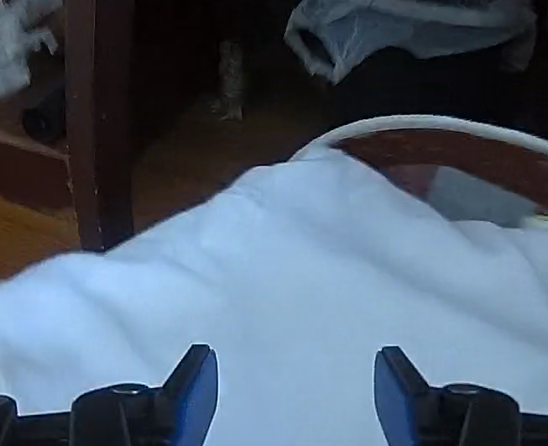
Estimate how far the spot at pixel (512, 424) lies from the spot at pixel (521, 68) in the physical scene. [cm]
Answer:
59.4 cm
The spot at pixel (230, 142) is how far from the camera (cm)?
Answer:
79.4 cm
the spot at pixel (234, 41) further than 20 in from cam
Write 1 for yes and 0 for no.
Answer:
1
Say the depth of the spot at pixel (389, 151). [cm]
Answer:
37.2 cm
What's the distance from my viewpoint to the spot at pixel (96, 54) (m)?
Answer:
0.414 m
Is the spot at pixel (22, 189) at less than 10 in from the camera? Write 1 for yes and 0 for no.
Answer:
0
